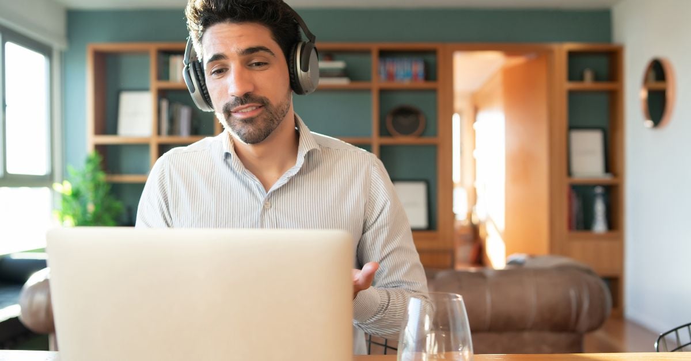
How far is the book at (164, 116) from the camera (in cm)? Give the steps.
Opposite edges: (163, 98), (164, 135)
True size ≈ 32.5 cm
Size in the image = √((164 - 163)² + (135 - 98)²) = 37 px
Focal length ≈ 600 px
Distance = focal length × true size / size in the image = 600 × 32.5 / 37 = 527.0 cm
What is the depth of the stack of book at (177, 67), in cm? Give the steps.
Opposite edges: (176, 54), (175, 82)
True size ≈ 24.0 cm
Size in the image = √((176 - 175)² + (82 - 54)²) = 28 px
Distance = focal length × true size / size in the image = 600 × 24.0 / 28 = 514.3 cm
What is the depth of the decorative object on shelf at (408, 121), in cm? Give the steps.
Opposite edges: (385, 121), (426, 121)
True size ≈ 36.3 cm
Size in the image = 426 - 385 = 41 px
Distance = focal length × true size / size in the image = 600 × 36.3 / 41 = 531.2 cm
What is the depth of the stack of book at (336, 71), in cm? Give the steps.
Opposite edges: (319, 79), (349, 79)
True size ≈ 25.8 cm
Size in the image = 349 - 319 = 30 px
Distance = focal length × true size / size in the image = 600 × 25.8 / 30 = 516.0 cm
